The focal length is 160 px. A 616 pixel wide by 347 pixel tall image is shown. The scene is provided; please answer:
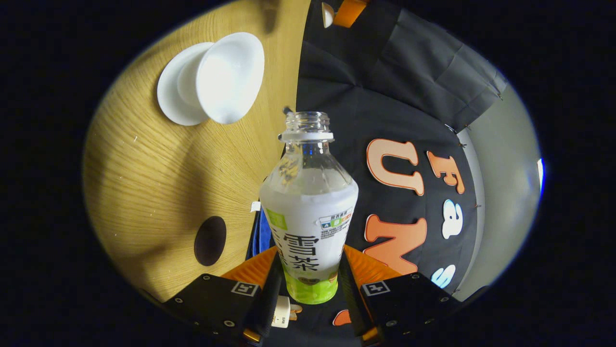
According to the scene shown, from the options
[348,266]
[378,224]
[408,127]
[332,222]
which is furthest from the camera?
[408,127]

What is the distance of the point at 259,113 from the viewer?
12.69 inches

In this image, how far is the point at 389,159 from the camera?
2.215ft

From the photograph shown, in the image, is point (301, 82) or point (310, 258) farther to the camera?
point (301, 82)

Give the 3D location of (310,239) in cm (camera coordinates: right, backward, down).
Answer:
(0.1, -7.3, 3.6)

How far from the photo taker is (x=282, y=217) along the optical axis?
0.069 meters

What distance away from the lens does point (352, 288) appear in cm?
6.5

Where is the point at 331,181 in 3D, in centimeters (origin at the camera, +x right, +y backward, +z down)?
(1.1, -7.4, 0.2)

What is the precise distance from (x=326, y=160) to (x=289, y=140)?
0.073ft

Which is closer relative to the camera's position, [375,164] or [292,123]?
[292,123]

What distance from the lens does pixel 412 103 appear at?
765 mm

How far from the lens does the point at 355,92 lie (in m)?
0.756

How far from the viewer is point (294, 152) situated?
79 mm

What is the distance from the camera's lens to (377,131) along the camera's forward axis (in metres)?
0.728

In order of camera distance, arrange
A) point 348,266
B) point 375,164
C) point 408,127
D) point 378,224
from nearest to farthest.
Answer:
point 348,266 < point 378,224 < point 375,164 < point 408,127

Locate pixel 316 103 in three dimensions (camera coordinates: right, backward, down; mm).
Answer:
(41, -735, -446)

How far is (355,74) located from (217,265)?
3.449 ft

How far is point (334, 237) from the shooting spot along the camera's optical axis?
0.077m

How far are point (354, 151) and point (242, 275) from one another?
678mm

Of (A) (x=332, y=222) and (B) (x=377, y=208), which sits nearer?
(A) (x=332, y=222)

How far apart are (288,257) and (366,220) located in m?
0.541

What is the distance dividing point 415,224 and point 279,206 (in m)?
0.742

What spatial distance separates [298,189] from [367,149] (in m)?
0.690
